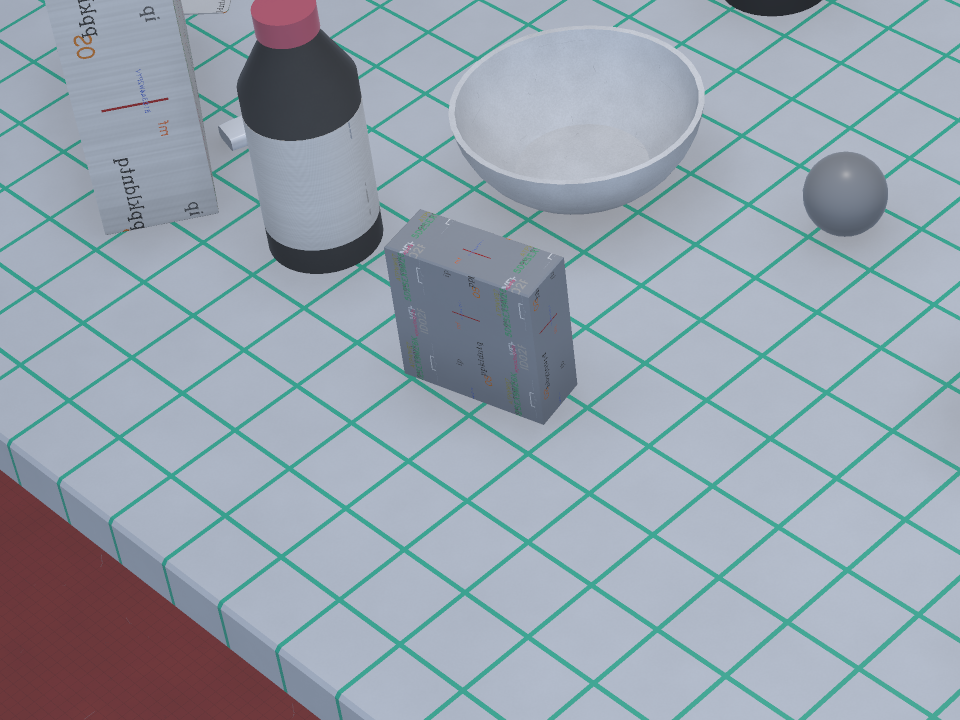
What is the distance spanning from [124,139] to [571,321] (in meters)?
0.234

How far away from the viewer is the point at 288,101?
3.996 feet

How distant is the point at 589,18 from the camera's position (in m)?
1.413

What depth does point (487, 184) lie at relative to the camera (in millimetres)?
1321

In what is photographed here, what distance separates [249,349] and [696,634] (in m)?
0.276

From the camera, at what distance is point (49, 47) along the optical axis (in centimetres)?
144.4

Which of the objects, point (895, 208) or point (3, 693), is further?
point (3, 693)

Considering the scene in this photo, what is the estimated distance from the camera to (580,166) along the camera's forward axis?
4.322ft

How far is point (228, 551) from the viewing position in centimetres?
115.7

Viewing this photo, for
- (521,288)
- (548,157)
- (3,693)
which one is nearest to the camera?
(521,288)

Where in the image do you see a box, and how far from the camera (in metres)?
(482, 315), 1.166 metres

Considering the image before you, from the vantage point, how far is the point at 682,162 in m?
1.318

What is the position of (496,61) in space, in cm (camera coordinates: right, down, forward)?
(0.8, -14.8, 132.6)

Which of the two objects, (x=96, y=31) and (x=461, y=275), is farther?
(x=96, y=31)

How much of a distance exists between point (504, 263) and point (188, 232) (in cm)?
22.3

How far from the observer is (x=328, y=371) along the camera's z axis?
123.4 cm

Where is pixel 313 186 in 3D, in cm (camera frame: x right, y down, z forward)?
(-7.8, -8.1, 124.7)

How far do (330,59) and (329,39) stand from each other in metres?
0.012

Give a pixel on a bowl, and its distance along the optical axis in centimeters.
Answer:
(577, 117), 134.1 centimeters
